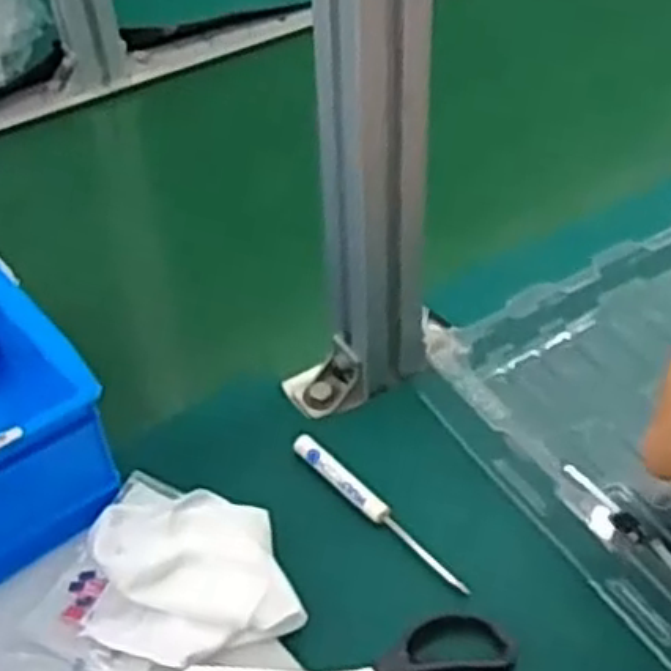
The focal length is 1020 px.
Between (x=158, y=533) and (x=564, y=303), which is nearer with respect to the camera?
(x=158, y=533)

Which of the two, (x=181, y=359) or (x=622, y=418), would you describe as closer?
(x=622, y=418)

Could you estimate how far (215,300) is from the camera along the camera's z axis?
1017 millimetres

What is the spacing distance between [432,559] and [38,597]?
19.8 centimetres

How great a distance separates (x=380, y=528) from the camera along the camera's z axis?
20.95 inches

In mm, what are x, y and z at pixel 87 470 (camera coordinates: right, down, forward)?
(-126, 69, 517)

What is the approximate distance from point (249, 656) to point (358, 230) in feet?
0.715

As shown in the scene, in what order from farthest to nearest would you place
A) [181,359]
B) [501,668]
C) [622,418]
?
[181,359] > [622,418] > [501,668]

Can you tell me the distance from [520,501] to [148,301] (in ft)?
1.831

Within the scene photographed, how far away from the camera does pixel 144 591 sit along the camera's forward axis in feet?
1.612

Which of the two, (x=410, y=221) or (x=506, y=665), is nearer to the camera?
(x=506, y=665)

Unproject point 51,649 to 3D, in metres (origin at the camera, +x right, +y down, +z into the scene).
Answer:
(-0.134, 0.148, 0.475)

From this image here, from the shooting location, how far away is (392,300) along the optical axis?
55.8 centimetres

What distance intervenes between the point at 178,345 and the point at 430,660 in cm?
59.8

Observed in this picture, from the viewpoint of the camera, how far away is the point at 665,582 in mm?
488

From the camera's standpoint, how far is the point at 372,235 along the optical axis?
0.525 meters

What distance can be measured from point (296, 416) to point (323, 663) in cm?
15.7

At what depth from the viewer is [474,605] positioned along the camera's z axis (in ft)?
1.647

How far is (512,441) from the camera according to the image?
0.549m

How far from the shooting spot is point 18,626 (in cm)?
48.4

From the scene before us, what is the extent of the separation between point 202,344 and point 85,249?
14.8 centimetres

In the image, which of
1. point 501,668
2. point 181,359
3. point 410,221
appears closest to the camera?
point 501,668

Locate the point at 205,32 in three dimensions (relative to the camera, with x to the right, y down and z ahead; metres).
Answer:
(-0.115, -0.268, 0.915)
